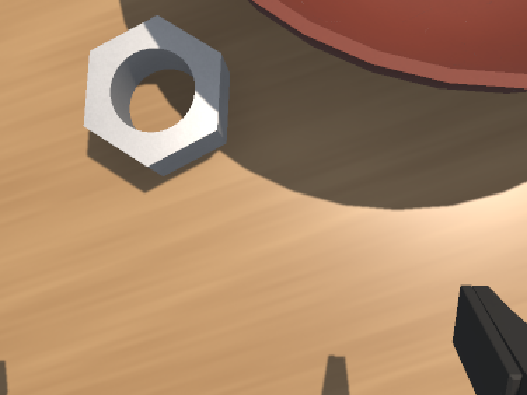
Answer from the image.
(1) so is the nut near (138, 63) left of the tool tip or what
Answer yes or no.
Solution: yes
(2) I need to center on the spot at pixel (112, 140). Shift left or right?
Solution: left
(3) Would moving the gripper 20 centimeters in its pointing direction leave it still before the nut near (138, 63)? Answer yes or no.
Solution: no
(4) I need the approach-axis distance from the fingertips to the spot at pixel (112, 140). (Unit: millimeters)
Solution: 79 millimeters
